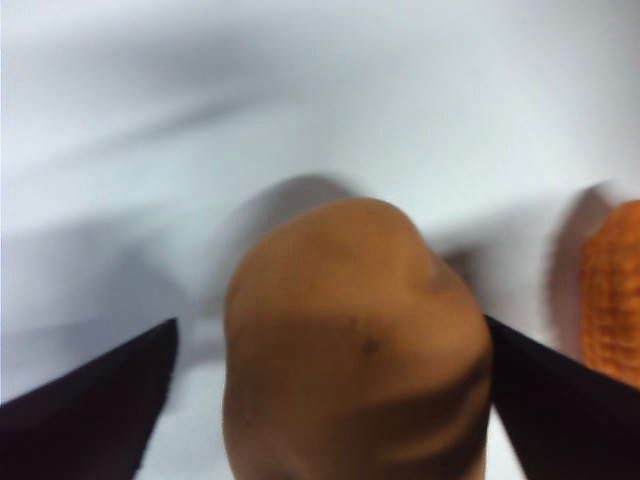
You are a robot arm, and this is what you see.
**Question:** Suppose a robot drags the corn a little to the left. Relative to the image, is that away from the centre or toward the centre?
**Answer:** Toward the centre.

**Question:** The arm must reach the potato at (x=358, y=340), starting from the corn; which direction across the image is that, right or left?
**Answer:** Left.

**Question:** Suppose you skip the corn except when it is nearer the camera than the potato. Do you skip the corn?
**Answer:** Yes.

